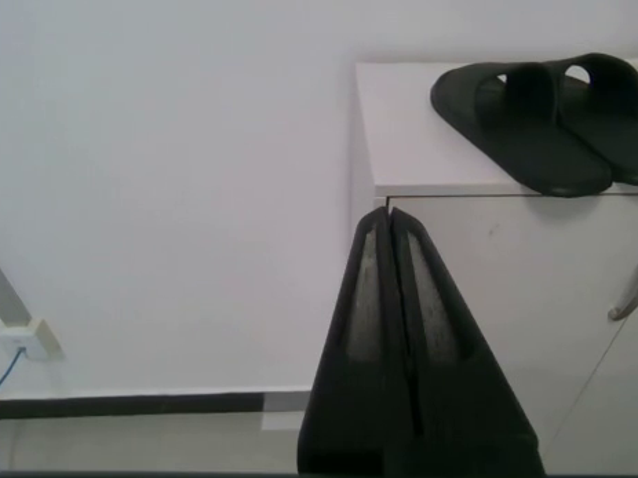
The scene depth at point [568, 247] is 38cm.
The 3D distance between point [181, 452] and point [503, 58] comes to 99cm.
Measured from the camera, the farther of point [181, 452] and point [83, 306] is point [181, 452].
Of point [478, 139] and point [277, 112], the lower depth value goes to point [478, 139].
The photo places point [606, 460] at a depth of 66cm.
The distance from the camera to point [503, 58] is 59cm.
